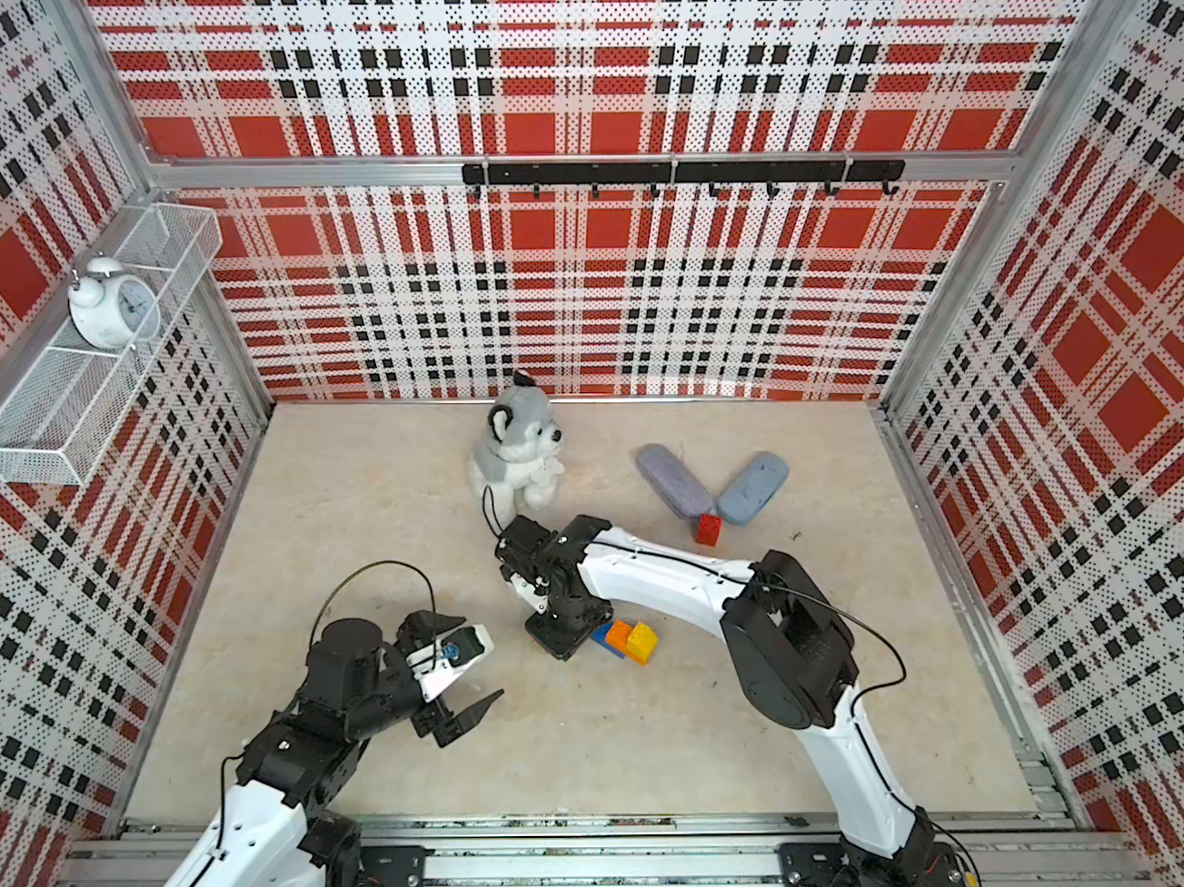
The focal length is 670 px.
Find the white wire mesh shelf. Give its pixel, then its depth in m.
(49, 428), 0.694 m
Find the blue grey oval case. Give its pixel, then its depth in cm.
(763, 474), 109.0 cm
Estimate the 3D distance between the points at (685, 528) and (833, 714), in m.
0.498
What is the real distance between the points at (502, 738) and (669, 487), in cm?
46.3
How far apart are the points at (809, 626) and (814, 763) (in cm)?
14.4
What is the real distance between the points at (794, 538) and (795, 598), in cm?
51.5
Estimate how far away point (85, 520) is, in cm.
81.1
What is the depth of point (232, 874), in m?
0.496
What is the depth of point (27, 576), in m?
0.719
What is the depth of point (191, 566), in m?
1.043
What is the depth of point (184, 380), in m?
1.030
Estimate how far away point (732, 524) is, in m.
1.062
